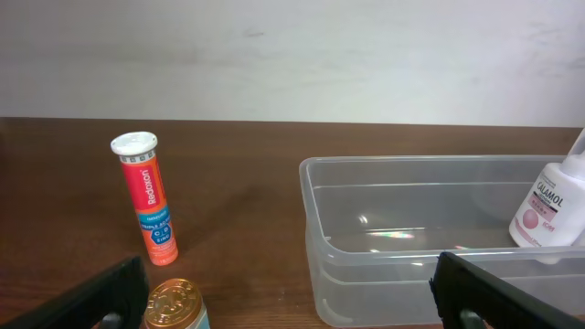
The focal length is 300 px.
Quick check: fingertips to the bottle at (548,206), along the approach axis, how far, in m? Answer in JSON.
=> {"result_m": 0.174}
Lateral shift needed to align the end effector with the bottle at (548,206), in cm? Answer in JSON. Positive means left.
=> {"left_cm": -25.4}
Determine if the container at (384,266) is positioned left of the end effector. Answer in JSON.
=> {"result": false}
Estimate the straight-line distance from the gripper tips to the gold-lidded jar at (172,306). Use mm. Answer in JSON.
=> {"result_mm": 156}
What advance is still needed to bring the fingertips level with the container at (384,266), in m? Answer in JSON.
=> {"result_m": 0.085}
